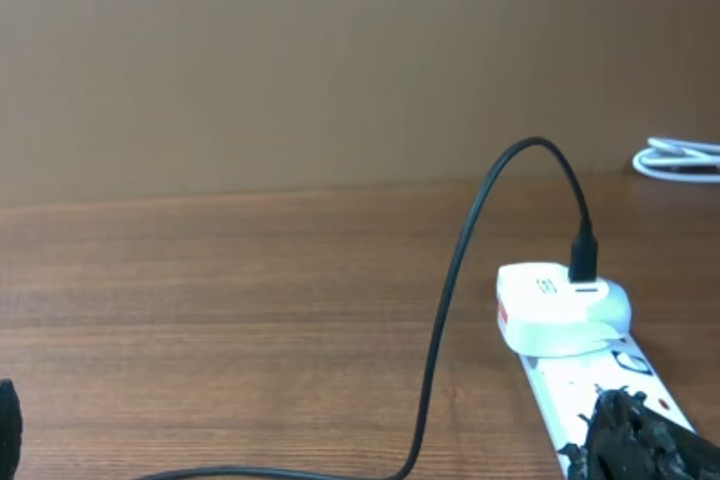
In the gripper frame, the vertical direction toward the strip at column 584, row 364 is down.
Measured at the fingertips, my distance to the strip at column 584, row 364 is 28.0 centimetres.
